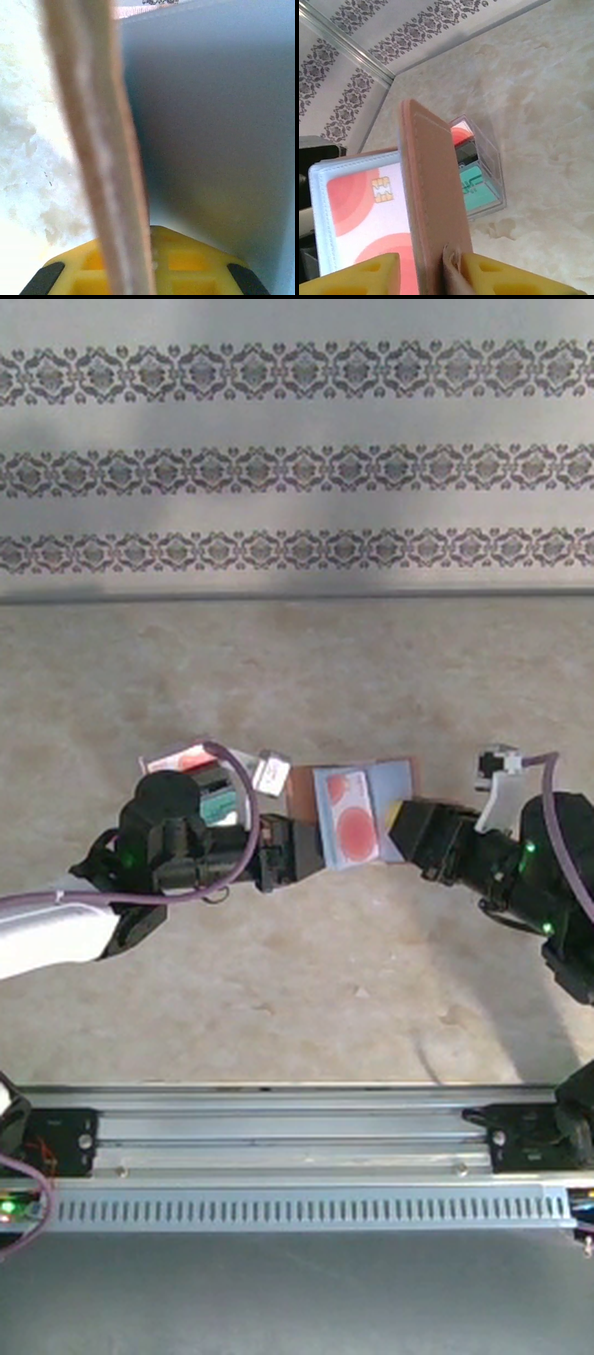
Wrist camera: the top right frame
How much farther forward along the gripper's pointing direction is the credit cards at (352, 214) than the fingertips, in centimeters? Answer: 4.3
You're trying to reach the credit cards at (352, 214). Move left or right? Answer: left
